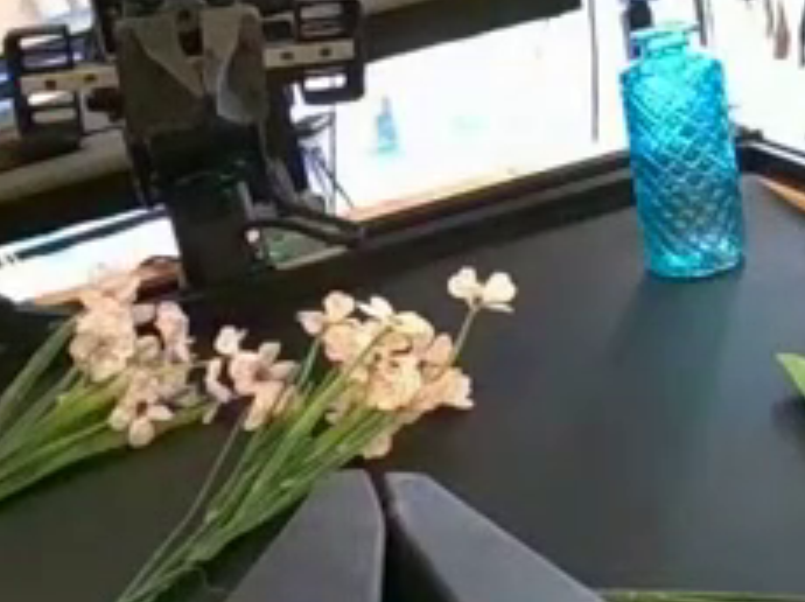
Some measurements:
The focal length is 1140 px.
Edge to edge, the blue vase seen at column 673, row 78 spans five centimetres.
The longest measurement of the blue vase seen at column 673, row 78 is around thirteen centimetres.
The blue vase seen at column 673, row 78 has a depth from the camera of fifty-nine centimetres.
